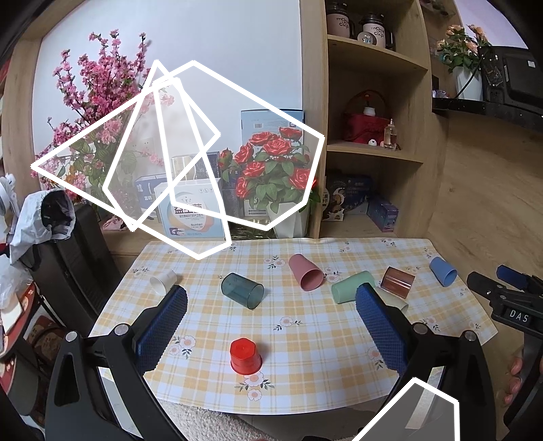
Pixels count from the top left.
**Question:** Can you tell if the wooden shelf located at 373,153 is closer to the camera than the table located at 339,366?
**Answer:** Nope.

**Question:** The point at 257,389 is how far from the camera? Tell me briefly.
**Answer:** 31.1cm or so.

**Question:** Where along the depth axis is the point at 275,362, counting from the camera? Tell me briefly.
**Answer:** About 36.7cm from the camera.

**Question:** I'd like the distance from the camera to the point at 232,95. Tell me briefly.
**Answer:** About 83.0cm.

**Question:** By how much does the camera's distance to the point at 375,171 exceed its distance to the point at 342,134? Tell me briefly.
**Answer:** 14.6cm more distance.

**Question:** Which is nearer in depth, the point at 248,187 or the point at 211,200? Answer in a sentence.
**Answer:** Pretty sure it's the point at 248,187.

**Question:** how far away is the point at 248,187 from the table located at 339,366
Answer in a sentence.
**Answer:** The distance is about 55.8cm.

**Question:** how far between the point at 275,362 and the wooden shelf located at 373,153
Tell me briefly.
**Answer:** Straight line: 66.5cm.

